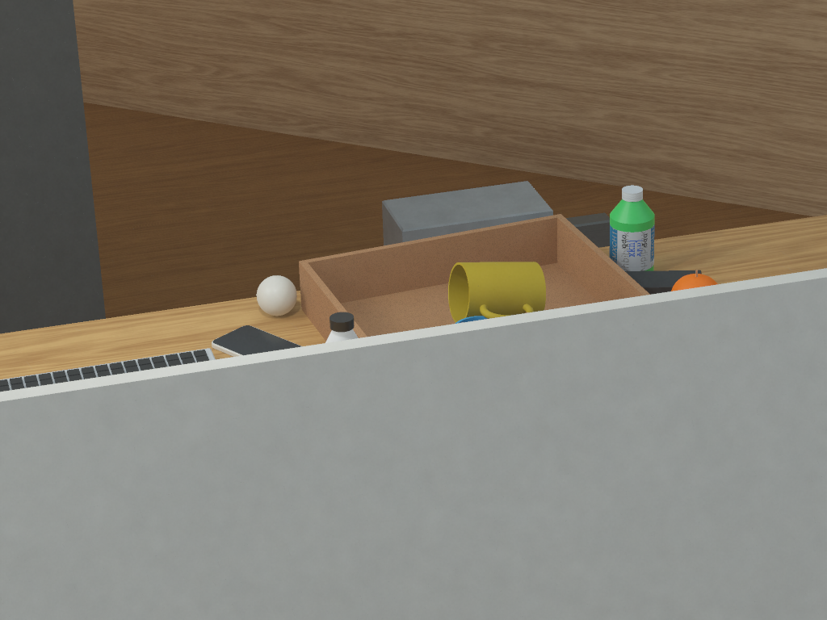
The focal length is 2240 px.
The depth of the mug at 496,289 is 2.95 metres.
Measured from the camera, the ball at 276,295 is 3.12 metres away.
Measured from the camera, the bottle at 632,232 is 3.18 metres away.
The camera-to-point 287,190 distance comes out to 6.00 metres.
